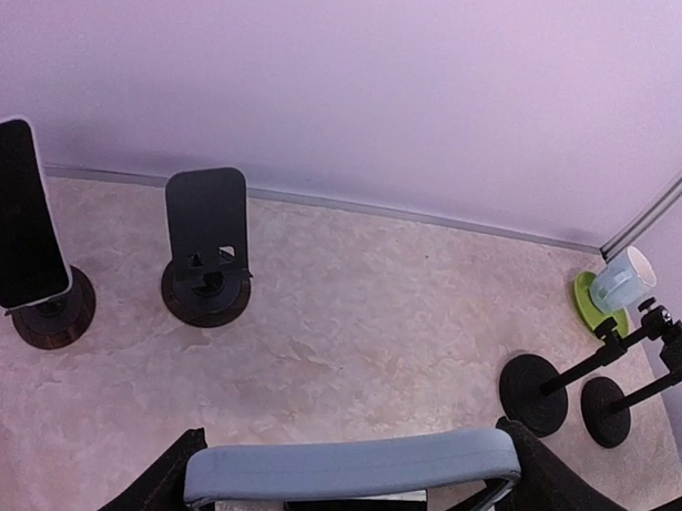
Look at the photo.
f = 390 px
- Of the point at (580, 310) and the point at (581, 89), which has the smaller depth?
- the point at (581, 89)
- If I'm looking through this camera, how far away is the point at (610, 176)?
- 22.4 inches
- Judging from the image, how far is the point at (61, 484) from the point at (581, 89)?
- 28.3 inches
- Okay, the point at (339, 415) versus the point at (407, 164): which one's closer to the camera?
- the point at (339, 415)
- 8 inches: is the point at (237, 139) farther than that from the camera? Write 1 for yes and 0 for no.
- 1
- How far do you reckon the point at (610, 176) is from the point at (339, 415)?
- 23.5 inches
